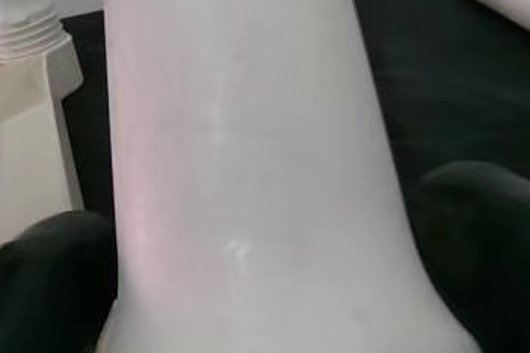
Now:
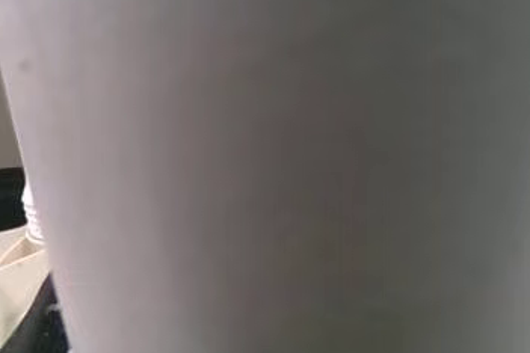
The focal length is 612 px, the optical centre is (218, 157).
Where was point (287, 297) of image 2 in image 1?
out of view
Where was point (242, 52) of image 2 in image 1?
out of view
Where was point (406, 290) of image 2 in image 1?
out of view
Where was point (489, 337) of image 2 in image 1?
out of view
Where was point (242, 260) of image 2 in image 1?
out of view
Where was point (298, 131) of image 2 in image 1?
out of view
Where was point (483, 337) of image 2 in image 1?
out of view
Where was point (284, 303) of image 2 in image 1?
out of view
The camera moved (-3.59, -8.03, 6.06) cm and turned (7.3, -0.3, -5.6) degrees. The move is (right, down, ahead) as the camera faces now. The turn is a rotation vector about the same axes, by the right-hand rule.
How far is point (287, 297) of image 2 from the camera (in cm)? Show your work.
Same point in image 1: out of view, so can't triangulate
Estimated depth ≈ 5.2 cm
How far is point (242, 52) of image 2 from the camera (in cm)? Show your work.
Same point in image 1: out of view, so can't triangulate
Estimated depth ≈ 4.4 cm
